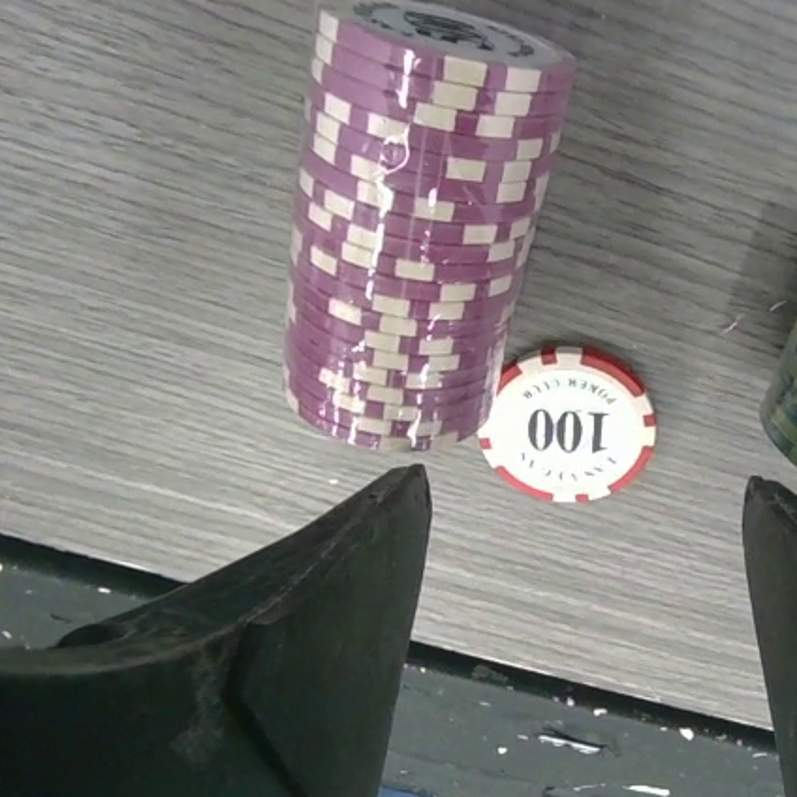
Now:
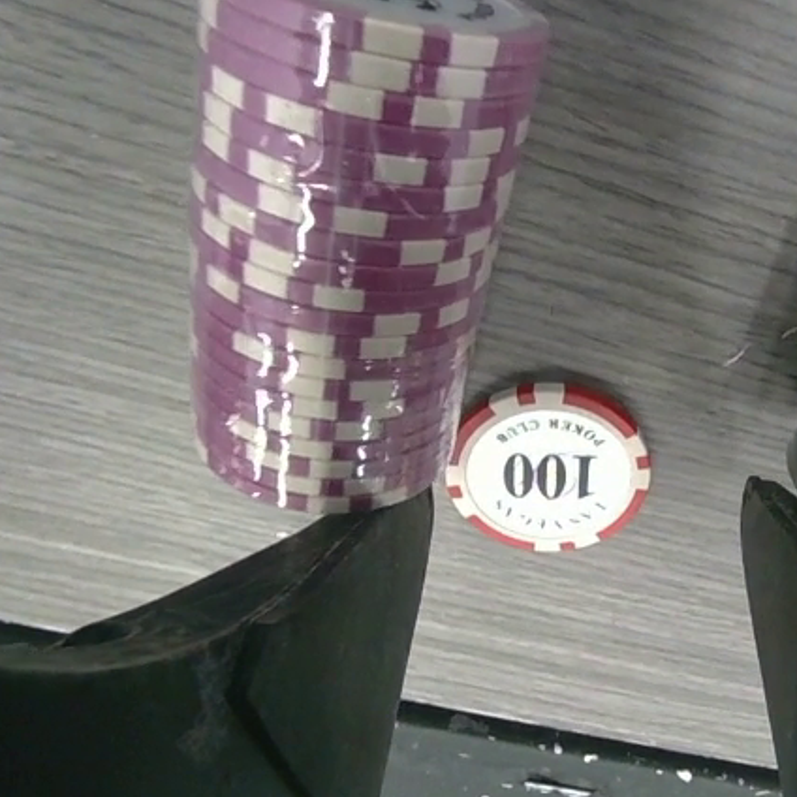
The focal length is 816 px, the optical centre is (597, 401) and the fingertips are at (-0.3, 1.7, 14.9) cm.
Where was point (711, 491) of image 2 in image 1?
[708, 451]
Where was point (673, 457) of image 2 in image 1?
[676, 417]
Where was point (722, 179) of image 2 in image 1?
[717, 170]
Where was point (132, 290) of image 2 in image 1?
[223, 257]
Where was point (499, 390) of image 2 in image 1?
[526, 352]
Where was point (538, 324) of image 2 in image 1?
[562, 294]
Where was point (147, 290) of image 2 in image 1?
[235, 257]
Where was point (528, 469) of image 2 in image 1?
[549, 424]
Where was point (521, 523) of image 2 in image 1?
[542, 474]
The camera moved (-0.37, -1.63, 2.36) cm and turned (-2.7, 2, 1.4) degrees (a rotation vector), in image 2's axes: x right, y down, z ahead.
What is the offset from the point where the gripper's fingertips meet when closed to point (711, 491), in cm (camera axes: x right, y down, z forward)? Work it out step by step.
In image 1: (708, 451)
Lens distortion: small
Without the rotation = (708, 451) rotated by (2.7, -2, -1.4) degrees = (680, 410)
Parallax in y = 410 - 491 = -81 px
Pixels from centre = 410 - 401 = 9 px
Depth = (focal length * move down - pixels from centre * move ahead) / parallax = (816 * (-1.63) - 9 * 2.36) / (-81) = (-1330.08 - 21.24) / (-81) = -1351.32 / (-81) = 16.7 cm
Right of the camera = (x - centre x) * depth / focal length = (711 - 597) * 16.7 / 816 = 2.3 cm
Down from the camera = (y - centre y) * depth / focal length = (491 - 401) * 16.7 / 816 = 1.8 cm
From the fingertips = (right, down, depth) - fingertips = (2.3, 1.8, 16.7) - (-0.3, 1.7, 14.9) = (2.6, 0.1, 1.8) cm
Between the fingers? maybe
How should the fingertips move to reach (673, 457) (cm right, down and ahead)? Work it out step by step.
In image 1: (676, 417)
Lens distortion: small
Without the rotation = (676, 417) rotated by (2.7, -2, -1.4) degrees = (647, 377)
Parallax in y = 377 - 457 = -80 px
Pixels from centre = 377 - 401 = -24 px
Depth = (focal length * move down - pixels from centre * move ahead) / parallax = (816 * (-1.63) - (-24) * 2.36) / (-80) = (-1330.08 - (-56.64)) / (-80) = -1273.44 / (-80) = 15.9 cm
Right of the camera = (x - centre x) * depth / focal length = (673 - 597) * 15.9 / 816 = 1.5 cm
Down from the camera = (y - centre y) * depth / focal length = (457 - 401) * 15.9 / 816 = 1.1 cm
From the fingertips = (right, down, depth) - fingertips = (1.5, 1.1, 15.9) - (-0.3, 1.7, 14.9) = (1.8, -0.6, 1.0) cm
Between the fingers? maybe
